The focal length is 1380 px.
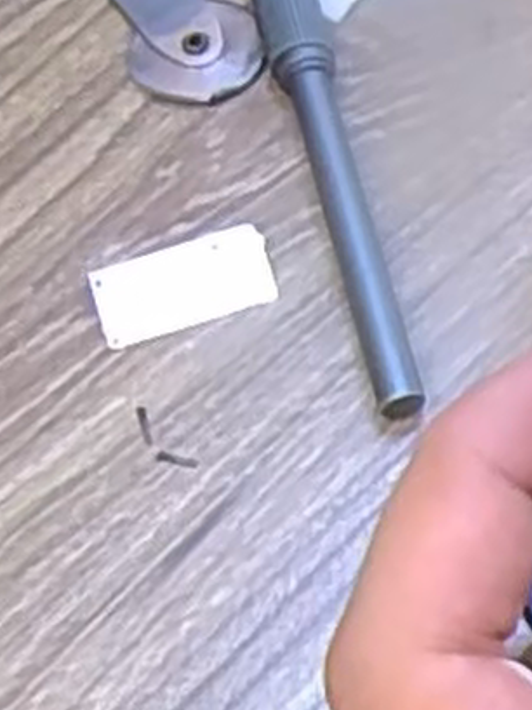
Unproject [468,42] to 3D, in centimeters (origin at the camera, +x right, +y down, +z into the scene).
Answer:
(4.0, -6.2, 27.1)

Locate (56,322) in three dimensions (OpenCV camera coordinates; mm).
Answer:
(-37, -6, 251)

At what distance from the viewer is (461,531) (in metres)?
0.152

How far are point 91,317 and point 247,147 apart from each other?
0.045m

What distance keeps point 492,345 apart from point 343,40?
0.075 metres

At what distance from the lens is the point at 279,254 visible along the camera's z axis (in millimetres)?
252

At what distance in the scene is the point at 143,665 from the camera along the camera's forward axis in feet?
0.718

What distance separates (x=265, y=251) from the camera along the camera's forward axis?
0.825 ft

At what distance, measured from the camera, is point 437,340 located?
9.47 inches

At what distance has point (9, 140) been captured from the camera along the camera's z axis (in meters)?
0.273

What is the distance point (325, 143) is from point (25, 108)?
0.063 metres

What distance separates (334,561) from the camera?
0.223m

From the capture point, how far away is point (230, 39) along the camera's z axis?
0.276 metres

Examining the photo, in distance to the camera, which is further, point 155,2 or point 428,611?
point 155,2

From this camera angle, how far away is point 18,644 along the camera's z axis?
22.3 cm

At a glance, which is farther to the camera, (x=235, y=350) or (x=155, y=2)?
(x=155, y=2)

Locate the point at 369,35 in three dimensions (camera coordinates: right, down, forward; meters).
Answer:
(0.021, -0.065, 0.276)

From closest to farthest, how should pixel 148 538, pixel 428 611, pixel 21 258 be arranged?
pixel 428 611
pixel 148 538
pixel 21 258

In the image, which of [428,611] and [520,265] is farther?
[520,265]

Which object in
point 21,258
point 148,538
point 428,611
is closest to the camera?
point 428,611

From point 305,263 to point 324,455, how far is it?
3.8 centimetres

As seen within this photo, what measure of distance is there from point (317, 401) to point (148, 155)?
6.2 centimetres

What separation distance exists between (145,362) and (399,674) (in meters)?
0.111
